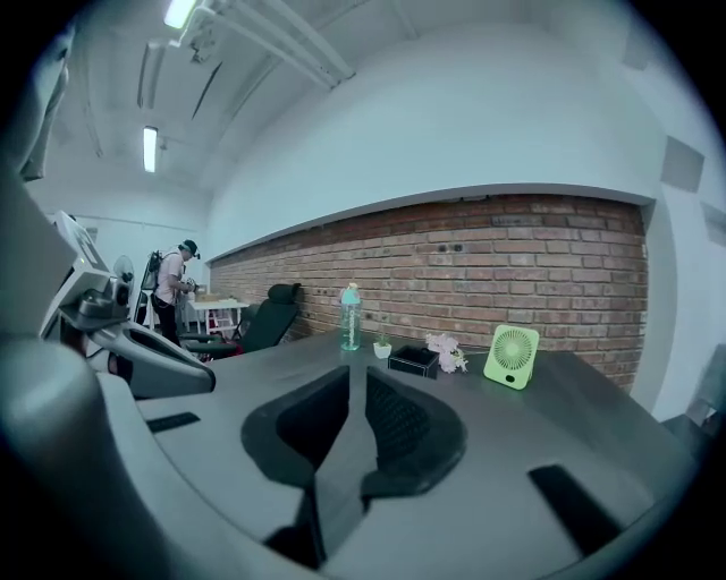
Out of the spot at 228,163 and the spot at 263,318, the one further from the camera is the spot at 228,163.
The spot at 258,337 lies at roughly 106.9 cm from the camera.
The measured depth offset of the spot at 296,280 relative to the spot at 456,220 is 60.5 cm.
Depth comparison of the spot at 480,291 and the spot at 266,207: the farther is the spot at 266,207.
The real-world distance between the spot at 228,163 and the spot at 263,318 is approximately 326.0 cm.
